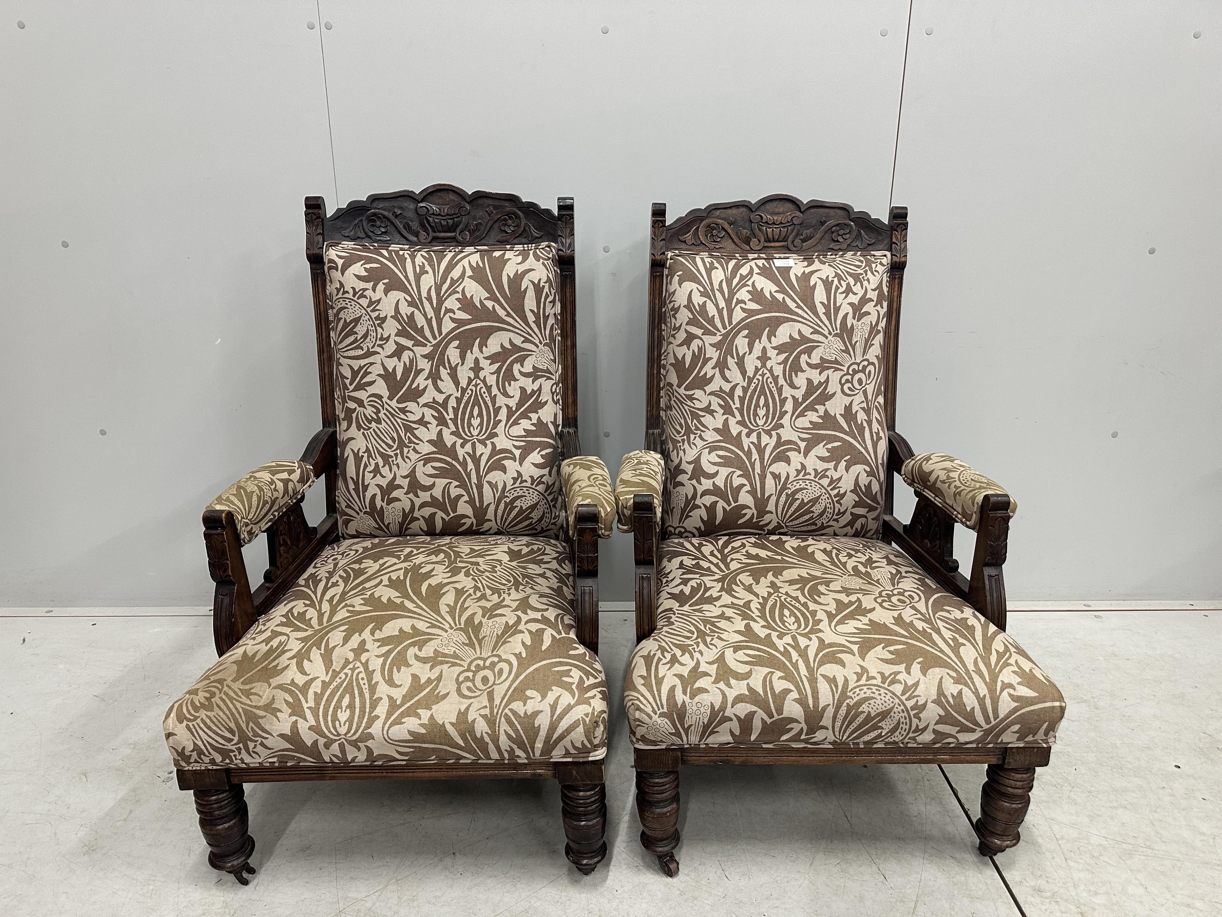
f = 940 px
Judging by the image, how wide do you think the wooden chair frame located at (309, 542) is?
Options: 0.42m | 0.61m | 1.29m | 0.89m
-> 0.61m
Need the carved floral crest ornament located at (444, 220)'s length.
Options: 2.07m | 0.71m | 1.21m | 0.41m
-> 0.41m
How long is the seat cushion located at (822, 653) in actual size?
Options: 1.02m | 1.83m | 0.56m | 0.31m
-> 0.56m
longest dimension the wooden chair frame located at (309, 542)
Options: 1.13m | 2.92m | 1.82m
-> 1.13m
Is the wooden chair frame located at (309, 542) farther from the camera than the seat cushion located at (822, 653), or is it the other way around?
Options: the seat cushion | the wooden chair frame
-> the wooden chair frame
